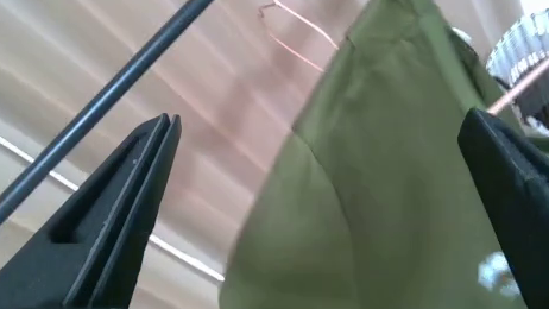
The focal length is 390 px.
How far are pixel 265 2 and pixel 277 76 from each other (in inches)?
6.50

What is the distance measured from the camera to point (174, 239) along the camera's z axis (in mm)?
857

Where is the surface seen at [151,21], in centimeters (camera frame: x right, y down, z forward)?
(-22.7, -24.6, 71.7)

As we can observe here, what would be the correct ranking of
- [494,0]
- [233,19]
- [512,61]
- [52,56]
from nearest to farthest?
[52,56] < [233,19] < [512,61] < [494,0]

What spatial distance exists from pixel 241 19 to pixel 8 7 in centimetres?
40.4

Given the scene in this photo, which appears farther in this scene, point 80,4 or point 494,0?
point 494,0

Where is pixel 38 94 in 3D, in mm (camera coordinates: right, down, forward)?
(-392, -101, 653)

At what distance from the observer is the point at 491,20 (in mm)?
1263

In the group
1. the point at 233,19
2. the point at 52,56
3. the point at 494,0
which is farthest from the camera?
the point at 494,0

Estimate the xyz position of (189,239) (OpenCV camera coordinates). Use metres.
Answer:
(-0.189, 0.190, 0.882)

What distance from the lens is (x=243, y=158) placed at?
0.908 meters

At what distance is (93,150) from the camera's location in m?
0.720

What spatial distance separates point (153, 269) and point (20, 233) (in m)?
0.267

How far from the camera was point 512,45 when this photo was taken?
3.264ft

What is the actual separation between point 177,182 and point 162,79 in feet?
0.722

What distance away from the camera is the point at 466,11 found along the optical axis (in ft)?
3.902

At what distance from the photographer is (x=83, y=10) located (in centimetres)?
65.9

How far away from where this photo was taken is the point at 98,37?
2.222ft

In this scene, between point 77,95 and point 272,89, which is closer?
point 77,95

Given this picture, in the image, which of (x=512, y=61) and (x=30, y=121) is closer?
(x=30, y=121)

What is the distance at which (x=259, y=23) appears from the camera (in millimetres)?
836

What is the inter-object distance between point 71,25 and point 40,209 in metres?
0.325

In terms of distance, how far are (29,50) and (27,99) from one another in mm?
79
